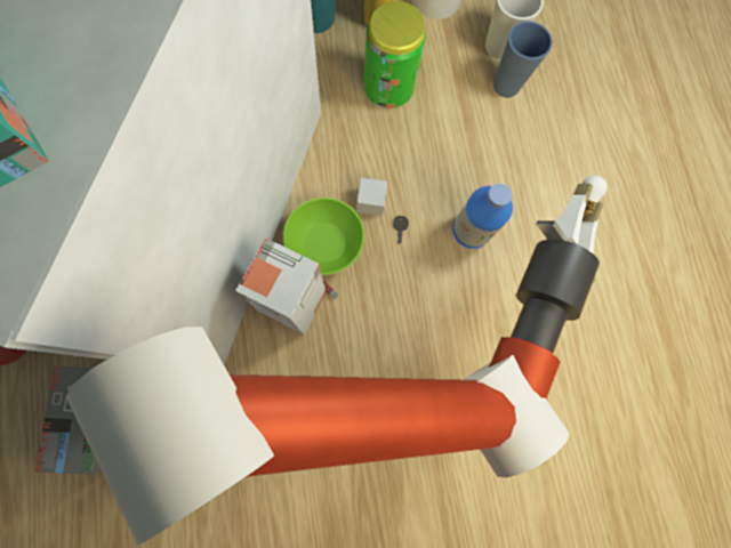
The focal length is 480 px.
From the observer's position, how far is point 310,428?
308 millimetres

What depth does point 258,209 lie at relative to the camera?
0.630 meters

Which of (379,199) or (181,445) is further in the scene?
(379,199)

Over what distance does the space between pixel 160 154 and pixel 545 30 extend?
63.2 centimetres

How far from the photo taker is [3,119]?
257mm

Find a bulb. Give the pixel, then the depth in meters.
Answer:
[595,192], 0.541 meters

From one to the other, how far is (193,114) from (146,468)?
266mm

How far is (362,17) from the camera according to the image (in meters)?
0.851

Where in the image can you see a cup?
(508, 22)

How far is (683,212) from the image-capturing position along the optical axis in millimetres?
787

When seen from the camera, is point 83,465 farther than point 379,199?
No

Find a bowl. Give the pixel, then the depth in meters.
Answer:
(326, 233), 0.752 meters

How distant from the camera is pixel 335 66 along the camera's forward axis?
2.711ft

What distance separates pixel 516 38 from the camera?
0.753 metres

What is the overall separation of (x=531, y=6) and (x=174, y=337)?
30.86 inches

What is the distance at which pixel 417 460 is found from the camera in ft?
2.239

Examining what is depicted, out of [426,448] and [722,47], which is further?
[722,47]

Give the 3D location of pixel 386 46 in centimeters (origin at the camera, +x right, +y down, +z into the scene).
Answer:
(3.0, -31.9, 66.9)

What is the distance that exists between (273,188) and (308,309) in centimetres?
17.7

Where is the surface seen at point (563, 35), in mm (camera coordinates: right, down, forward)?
(356, -427, 858)
